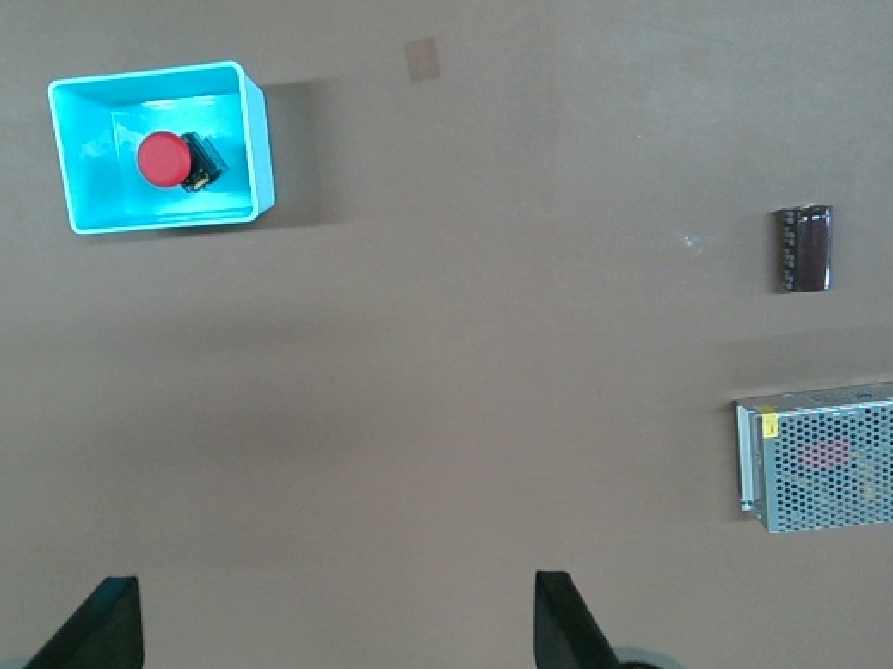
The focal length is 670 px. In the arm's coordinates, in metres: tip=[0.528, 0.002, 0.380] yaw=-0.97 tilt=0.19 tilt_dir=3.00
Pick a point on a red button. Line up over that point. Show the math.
Red button: pixel (162, 153)
Spot straight below the gripper: (434, 305)
Offset right in the image ≈ -0.182 m
Offset up in the image ≈ 0.119 m
Image right, in the arm's axes = (cos(yaw), sin(yaw)) = (cos(-0.97), sin(-0.97)) = (0.565, -0.825)
Image up, in the arm's axes = (-sin(yaw), cos(yaw)) = (0.825, 0.565)
Move = offset right * image right + offset up * image up = -0.182 * (0.565, -0.825) + 0.119 * (0.825, 0.565) = (-0.005, 0.217) m
Goal = tip + move = (0.528, 0.002) + (-0.005, 0.217) = (0.523, 0.219) m
Distance to move = sqrt((-0.005)^2 + 0.217^2) = 0.217 m
Lined up already (within 0.02 m)? 0.217 >= 0.02, so no
